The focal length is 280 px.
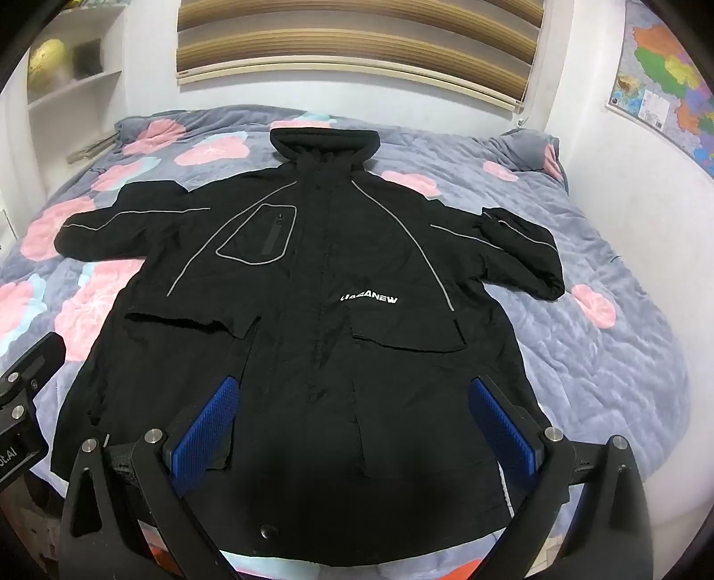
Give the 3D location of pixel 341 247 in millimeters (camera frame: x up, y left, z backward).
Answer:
(76, 22, -422)

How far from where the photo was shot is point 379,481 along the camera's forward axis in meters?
0.20

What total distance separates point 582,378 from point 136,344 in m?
0.61

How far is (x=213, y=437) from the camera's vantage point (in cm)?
8.0

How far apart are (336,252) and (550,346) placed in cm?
36.5

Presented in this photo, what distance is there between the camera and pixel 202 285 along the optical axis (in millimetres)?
330

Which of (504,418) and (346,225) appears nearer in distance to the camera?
(504,418)

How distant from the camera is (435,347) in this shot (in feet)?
0.98

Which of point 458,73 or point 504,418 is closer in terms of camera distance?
point 504,418

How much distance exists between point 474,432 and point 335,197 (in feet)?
1.51

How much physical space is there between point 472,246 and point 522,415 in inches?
16.20

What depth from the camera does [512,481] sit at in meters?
0.06

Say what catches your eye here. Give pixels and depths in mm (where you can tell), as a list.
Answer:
- black hooded jacket (313,277): 371 mm
- floral bedspread (603,357)

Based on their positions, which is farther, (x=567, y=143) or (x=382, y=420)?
(x=567, y=143)

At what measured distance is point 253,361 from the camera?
26.8cm

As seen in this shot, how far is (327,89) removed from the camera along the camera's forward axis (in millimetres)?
819

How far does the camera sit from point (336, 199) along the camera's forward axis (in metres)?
0.51

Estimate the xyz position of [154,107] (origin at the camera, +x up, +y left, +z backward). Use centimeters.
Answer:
(82.8, 88.0, -74.1)
